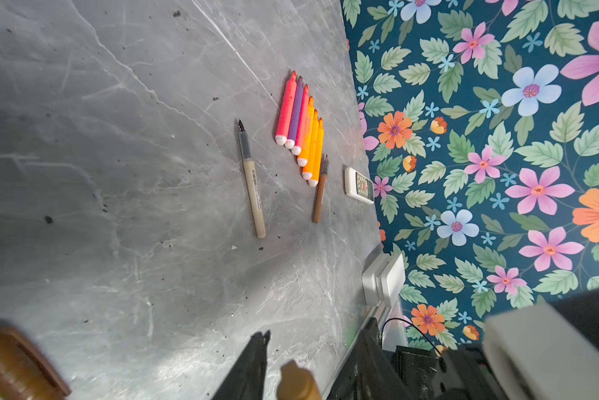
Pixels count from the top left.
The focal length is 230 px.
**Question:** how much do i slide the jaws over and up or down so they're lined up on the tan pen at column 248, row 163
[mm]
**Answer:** 75 to the left / 14 up

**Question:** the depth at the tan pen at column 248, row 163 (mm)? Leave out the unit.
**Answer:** 264

